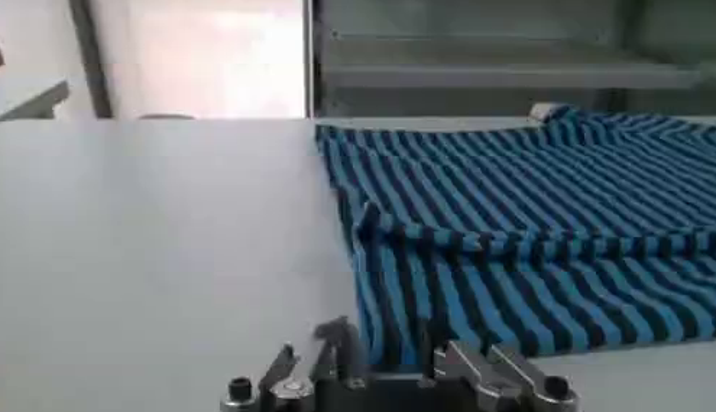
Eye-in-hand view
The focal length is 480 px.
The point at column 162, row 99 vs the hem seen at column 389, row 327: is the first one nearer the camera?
Nope

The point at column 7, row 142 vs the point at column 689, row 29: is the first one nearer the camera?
Yep

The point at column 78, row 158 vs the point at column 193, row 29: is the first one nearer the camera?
Yep

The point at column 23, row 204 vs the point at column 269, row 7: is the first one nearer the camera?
Yep

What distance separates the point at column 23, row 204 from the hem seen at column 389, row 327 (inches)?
11 in

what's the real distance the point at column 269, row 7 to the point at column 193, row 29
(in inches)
10 in

